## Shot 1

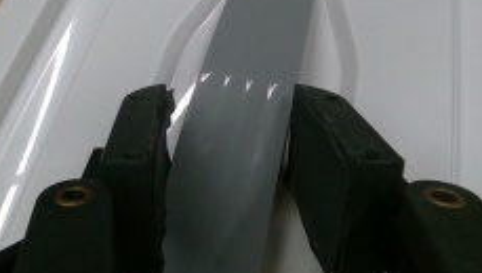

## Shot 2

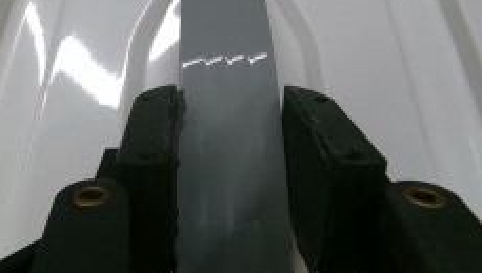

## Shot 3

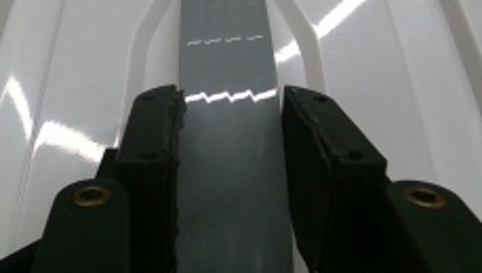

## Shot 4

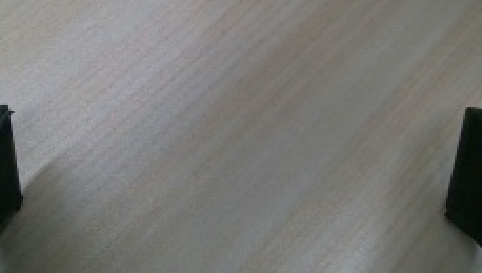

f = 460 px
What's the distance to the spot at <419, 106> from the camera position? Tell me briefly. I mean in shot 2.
The camera sees the spot at <419, 106> at a depth of 0.177 m.
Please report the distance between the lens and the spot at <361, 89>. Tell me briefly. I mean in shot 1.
Along the camera's viewing axis, the spot at <361, 89> is 0.172 m out.
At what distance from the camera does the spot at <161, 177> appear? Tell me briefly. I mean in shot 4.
The spot at <161, 177> is at a depth of 0.103 m.
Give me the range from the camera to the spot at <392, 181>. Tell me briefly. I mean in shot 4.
The distance between the lens and the spot at <392, 181> is 0.109 m.
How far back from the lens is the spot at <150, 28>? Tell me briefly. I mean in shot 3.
The spot at <150, 28> is at a depth of 0.181 m.
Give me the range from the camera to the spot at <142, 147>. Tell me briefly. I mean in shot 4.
The estimated depth of the spot at <142, 147> from the camera is 0.105 m.
